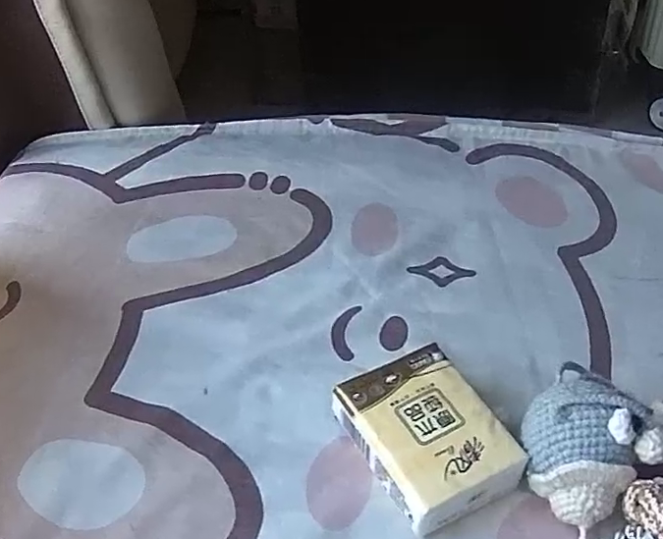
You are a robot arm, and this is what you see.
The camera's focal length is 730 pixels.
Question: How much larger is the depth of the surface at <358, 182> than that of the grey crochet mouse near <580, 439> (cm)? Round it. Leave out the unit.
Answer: 19

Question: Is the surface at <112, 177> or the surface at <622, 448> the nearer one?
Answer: surface at <622, 448>

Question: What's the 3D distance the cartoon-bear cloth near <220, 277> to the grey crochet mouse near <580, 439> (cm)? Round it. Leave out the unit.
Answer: 22

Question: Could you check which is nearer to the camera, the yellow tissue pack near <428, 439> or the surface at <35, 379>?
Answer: yellow tissue pack near <428, 439>

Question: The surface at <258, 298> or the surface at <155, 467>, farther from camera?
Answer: surface at <258, 298>

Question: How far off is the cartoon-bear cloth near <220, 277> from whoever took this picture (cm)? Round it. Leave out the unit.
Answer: 41

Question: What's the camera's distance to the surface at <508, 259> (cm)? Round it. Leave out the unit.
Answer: 42

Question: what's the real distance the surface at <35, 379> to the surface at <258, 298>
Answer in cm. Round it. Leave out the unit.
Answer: 13

